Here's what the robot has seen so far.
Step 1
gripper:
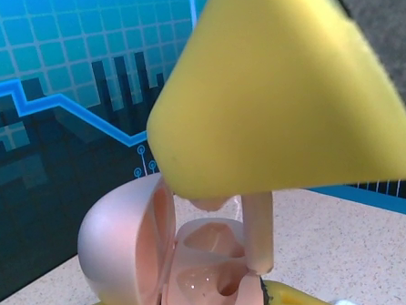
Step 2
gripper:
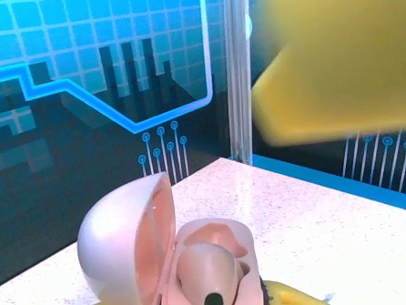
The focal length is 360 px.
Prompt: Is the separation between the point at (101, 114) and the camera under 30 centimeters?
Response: no

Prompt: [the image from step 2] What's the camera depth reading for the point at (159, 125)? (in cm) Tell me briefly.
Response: Close to 68.7 centimeters.

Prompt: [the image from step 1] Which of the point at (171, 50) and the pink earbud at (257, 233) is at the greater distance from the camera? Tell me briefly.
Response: The point at (171, 50) is the more distant one.

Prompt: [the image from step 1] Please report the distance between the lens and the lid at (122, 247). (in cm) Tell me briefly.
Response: The lid at (122, 247) sits about 6.0 centimeters away.

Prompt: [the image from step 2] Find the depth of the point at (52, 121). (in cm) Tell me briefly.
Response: 53.3 centimeters.

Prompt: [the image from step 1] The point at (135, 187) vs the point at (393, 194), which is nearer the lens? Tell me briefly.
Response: I'd say the point at (135, 187).

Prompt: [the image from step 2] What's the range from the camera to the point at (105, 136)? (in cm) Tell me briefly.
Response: 60.5 centimeters.

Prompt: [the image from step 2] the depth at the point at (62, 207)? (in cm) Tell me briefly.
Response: 57.1 centimeters, roughly.

